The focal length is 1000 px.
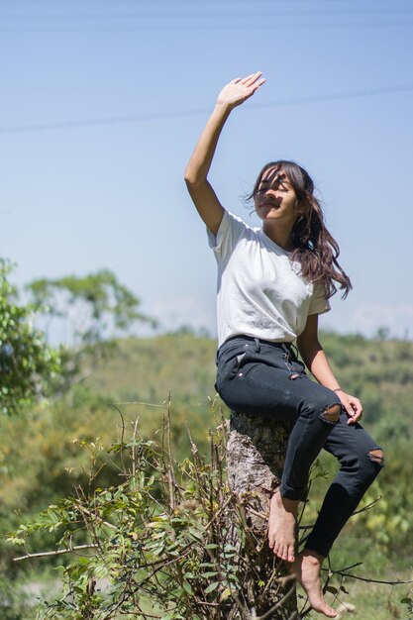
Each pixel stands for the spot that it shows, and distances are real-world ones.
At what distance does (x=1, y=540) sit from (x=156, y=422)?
271cm

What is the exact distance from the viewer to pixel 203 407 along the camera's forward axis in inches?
565

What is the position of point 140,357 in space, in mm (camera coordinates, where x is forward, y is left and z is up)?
(40094, 2651, -1880)

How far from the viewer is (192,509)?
4.11m

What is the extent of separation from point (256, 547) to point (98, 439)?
0.83m

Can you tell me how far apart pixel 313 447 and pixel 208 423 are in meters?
8.60

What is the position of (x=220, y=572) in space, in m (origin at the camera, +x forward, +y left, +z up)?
(3.97, -0.05, -1.04)

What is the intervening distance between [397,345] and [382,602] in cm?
3079

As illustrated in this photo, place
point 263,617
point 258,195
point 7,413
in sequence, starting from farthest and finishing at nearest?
point 7,413
point 258,195
point 263,617

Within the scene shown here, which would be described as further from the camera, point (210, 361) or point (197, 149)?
point (210, 361)

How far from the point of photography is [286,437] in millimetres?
4180

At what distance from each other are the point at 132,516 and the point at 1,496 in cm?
754

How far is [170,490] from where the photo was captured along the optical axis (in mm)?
4238

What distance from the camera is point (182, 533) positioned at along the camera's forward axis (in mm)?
3980

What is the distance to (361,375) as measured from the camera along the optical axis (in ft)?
109

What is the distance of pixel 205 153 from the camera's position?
159 inches

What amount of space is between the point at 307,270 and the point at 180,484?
1.16 metres

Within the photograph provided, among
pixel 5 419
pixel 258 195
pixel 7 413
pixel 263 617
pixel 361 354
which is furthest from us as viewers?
pixel 361 354

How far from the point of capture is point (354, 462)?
4.08 metres

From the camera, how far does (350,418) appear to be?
4.18 metres

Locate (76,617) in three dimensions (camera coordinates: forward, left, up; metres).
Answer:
(4.22, 0.55, -1.29)

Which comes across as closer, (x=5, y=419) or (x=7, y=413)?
(x=7, y=413)

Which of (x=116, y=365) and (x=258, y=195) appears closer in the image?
(x=258, y=195)
